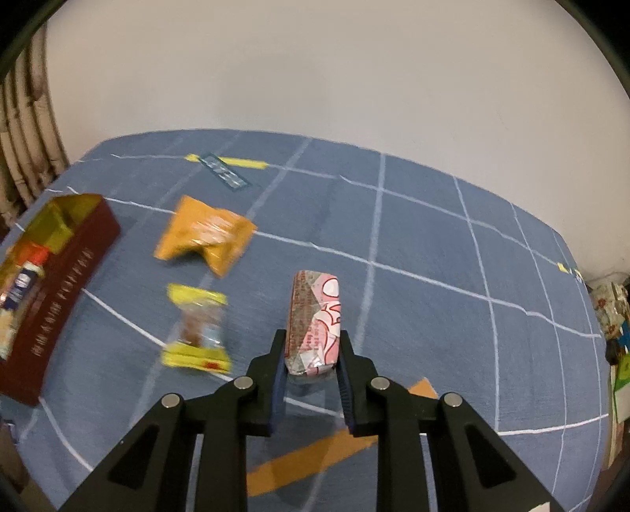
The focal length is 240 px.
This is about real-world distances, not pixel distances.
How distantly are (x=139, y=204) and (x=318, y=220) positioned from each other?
0.23 meters

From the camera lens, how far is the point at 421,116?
0.28m

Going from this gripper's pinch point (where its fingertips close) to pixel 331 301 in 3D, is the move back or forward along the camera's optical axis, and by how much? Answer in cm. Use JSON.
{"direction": "back", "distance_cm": 1.8}

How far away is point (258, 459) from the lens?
4.15 inches

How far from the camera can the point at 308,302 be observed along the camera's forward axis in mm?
111

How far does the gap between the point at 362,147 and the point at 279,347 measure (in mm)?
365

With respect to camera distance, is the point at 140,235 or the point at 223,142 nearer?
the point at 140,235

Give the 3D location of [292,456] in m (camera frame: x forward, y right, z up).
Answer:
(0.108, -0.010, -0.105)

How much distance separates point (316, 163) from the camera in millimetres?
309

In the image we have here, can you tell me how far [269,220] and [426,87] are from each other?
1.006 feet

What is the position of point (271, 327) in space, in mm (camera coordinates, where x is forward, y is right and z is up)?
(161, -27, -38)

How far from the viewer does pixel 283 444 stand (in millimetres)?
113

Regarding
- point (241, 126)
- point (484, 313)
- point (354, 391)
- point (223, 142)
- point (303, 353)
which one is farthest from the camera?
point (241, 126)

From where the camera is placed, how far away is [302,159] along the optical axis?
0.31 meters

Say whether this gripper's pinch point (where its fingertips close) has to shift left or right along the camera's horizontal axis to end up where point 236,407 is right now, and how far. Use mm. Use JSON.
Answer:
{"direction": "left", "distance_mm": 24}

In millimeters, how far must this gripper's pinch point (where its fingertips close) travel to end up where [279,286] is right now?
64

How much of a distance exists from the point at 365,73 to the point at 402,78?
0.179 feet

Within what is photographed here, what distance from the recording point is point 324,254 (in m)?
0.21

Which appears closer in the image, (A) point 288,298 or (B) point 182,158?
(A) point 288,298

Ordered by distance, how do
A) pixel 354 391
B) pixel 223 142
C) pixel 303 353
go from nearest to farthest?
pixel 354 391 → pixel 303 353 → pixel 223 142

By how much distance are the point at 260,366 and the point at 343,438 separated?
7.8 centimetres

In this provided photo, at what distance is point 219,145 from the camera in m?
0.34

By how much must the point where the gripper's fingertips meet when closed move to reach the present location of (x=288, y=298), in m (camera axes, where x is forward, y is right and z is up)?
(0.047, -0.017, 0.017)

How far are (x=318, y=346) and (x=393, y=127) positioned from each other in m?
0.36

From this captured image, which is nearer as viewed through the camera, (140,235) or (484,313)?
(484,313)

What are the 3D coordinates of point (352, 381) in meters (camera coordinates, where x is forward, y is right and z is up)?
(0.080, 0.015, -0.039)

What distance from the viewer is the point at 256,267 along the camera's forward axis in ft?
0.63
